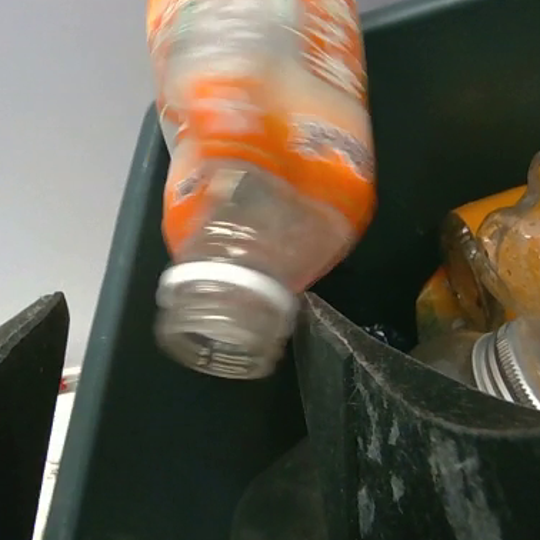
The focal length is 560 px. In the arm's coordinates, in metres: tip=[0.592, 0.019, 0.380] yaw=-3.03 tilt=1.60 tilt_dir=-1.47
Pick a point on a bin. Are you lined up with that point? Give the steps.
Bin: at (499, 66)
Where the gripper would land if lowered straight down: (178, 307)
Offset right in the picture ≈ 0.114 m
Offset up in the picture ≈ 0.104 m
Picture right, in the arm's axes = (cos(yaw), sin(yaw)) = (cos(-3.03), sin(-3.03)) = (-0.994, -0.111)
Picture up, in the arm's axes = (-sin(yaw), cos(yaw)) = (0.111, -0.994)
Move = offset right · picture right + offset up · picture up = 0.114 · (-0.994, -0.111) + 0.104 · (0.111, -0.994) = (-0.102, -0.116) m
Goal = tip + move = (0.592, 0.019) + (-0.102, -0.116) = (0.490, -0.097) m
Length of the move = √((-0.102)² + (-0.116)²) = 0.154 m
Lined up (within 0.02 m)? 0.154 ≥ 0.02, so no
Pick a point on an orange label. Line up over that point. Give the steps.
Orange label: at (279, 107)
Where the gripper would land if lowered straight down: (178, 307)
Offset right in the picture ≈ 0.038 m
Offset up in the picture ≈ 0.051 m
Picture right, in the arm's axes = (cos(yaw), sin(yaw)) = (cos(-3.03), sin(-3.03)) = (-0.994, -0.111)
Picture up, in the arm's axes = (-sin(yaw), cos(yaw)) = (0.111, -0.994)
Move = offset right · picture right + offset up · picture up = 0.038 · (-0.994, -0.111) + 0.051 · (0.111, -0.994) = (-0.032, -0.055) m
Goal = tip + move = (0.592, 0.019) + (-0.032, -0.055) = (0.560, -0.036) m
Length of the move = √((-0.032)² + (-0.055)²) = 0.064 m
Lined up before moving (within 0.02 m)? 0.064 ≥ 0.02, so no
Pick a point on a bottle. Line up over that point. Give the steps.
Bottle: at (255, 36)
Where the gripper would land if lowered straight down: (178, 307)
Offset right in the picture ≈ 0.036 m
Offset up in the picture ≈ 0.076 m
Picture right, in the arm's axes = (cos(yaw), sin(yaw)) = (cos(-3.03), sin(-3.03)) = (-0.994, -0.111)
Picture up, in the arm's axes = (-sin(yaw), cos(yaw)) = (0.111, -0.994)
Move = offset right · picture right + offset up · picture up = 0.036 · (-0.994, -0.111) + 0.076 · (0.111, -0.994) = (-0.027, -0.080) m
Goal = tip + move = (0.592, 0.019) + (-0.027, -0.080) = (0.565, -0.061) m
Length of the move = √((-0.027)² + (-0.080)²) = 0.084 m
Lined up before moving (within 0.02 m)? 0.084 ≥ 0.02, so no
